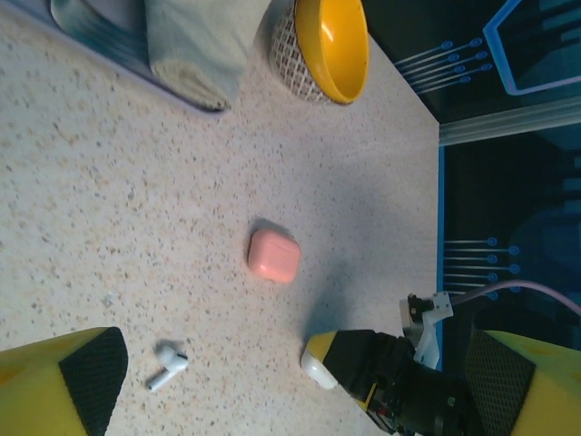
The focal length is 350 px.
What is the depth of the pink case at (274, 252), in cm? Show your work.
Actual span ≈ 4.2 cm
Edges: (267, 277), (281, 234)
Span in the image = √((281 − 267)² + (277 − 234)²) = 45 px
Distance = focal length × actual span ÷ span in the image = 350 × 4.2 ÷ 45 = 32.7 cm
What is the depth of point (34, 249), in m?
0.199
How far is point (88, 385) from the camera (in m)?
0.081
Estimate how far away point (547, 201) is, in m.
0.683
